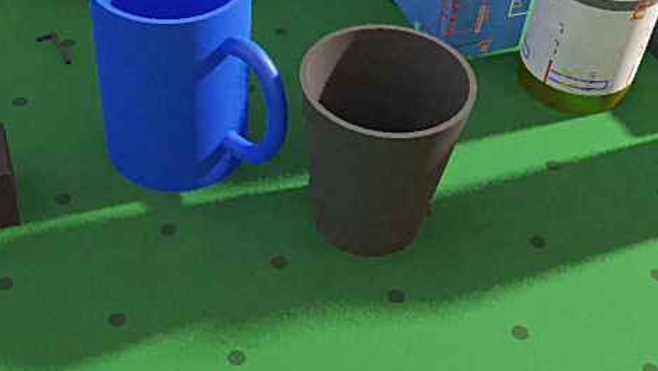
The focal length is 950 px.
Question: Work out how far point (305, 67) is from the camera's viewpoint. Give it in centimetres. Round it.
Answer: It's roughly 43 centimeters from the lens.

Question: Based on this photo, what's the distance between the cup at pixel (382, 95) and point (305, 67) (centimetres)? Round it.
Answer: About 6 centimeters apart.

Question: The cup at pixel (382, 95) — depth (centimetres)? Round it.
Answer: That's 48 centimeters.

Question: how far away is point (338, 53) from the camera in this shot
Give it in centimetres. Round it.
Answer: 46 centimeters or so.

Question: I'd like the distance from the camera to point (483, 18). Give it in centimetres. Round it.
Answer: About 58 centimeters from the camera.

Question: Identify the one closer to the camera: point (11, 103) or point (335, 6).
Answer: Point (11, 103), by the look of it.

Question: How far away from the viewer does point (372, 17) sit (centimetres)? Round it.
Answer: Close to 62 centimeters.

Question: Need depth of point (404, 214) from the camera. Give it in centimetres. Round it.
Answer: It's 46 centimeters away.

